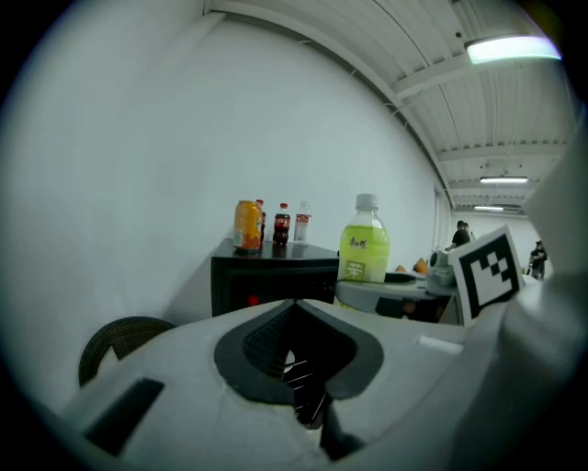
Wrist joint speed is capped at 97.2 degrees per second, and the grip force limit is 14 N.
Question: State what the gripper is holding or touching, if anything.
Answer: The gripper doesn't appear to be holding anything.

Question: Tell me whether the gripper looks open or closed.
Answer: It's unclear, because the gripper's jaws can't be made out well enough in this view.

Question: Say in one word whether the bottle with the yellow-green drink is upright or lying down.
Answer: Upright

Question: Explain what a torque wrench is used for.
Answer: A torque wrench is used to tighten a nut or bolt to a set torque.

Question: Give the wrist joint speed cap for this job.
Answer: 97.2 degrees per second

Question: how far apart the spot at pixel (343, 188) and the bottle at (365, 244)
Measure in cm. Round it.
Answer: My estimate is 81cm.

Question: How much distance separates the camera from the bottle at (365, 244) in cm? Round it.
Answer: Around 15cm.

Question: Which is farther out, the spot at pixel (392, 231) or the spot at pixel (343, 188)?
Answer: The spot at pixel (392, 231) is farther.

